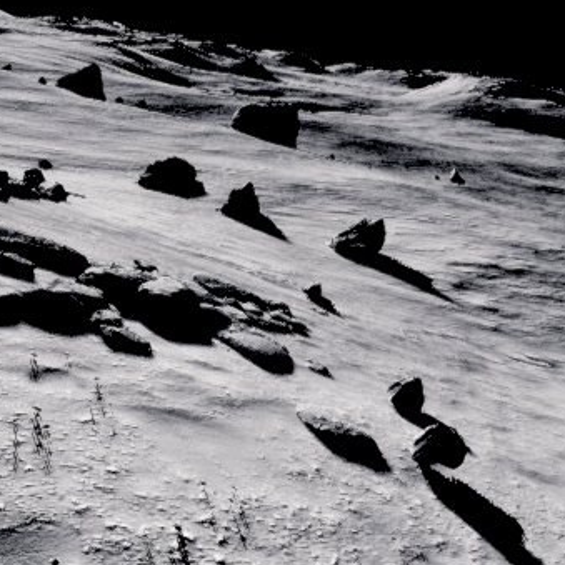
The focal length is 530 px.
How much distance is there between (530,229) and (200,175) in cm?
3081

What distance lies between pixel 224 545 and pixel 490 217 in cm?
5470

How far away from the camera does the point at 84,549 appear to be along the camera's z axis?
3.19m

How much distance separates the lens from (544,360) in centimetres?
1887

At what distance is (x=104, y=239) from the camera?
14.8m

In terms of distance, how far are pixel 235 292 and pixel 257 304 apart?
61cm

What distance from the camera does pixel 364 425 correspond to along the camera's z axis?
7362 millimetres

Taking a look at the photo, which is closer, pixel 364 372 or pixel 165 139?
pixel 364 372

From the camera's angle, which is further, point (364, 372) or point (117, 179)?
point (117, 179)

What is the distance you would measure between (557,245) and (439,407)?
4058 cm

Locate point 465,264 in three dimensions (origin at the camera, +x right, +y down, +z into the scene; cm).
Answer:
(1096, -83, 3348)

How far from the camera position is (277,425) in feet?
20.5

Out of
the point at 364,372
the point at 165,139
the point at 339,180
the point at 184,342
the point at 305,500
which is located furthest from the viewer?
the point at 165,139

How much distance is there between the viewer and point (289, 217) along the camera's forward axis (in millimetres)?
38847

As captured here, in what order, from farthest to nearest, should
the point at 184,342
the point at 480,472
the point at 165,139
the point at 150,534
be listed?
the point at 165,139 → the point at 184,342 → the point at 480,472 → the point at 150,534

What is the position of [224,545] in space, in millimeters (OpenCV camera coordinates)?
(-444, 2002, 3754)

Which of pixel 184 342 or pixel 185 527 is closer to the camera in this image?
pixel 185 527

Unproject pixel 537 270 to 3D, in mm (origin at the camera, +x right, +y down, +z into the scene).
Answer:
(15997, -434, 35241)

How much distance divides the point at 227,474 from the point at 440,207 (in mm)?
51623

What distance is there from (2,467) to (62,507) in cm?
61

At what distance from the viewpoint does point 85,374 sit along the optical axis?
5.83m

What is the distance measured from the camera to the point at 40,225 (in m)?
13.5

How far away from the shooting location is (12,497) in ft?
11.2
